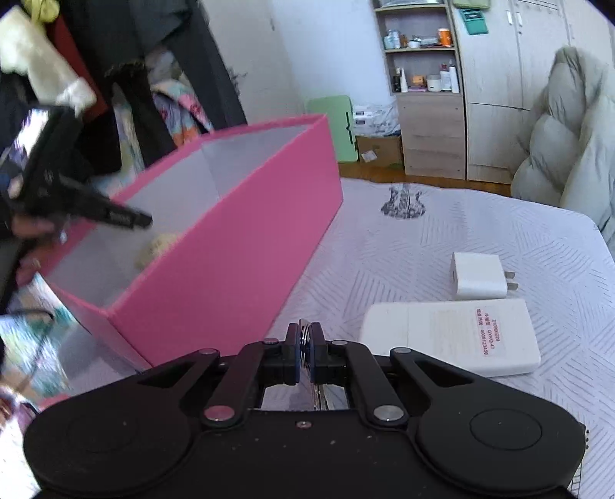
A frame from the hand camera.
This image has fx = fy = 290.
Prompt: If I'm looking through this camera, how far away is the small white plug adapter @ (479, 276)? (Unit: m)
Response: 0.182 m or so.

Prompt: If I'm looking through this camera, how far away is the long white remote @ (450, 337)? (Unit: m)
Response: 0.160 m or so.

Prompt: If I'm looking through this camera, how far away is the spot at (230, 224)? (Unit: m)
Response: 0.168 m or so.

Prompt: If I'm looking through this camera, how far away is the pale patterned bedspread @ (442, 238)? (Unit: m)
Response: 0.253 m or so.

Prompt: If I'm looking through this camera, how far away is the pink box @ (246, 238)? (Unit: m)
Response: 0.183 m or so.

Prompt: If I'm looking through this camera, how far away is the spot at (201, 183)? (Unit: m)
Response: 0.392 m or so.

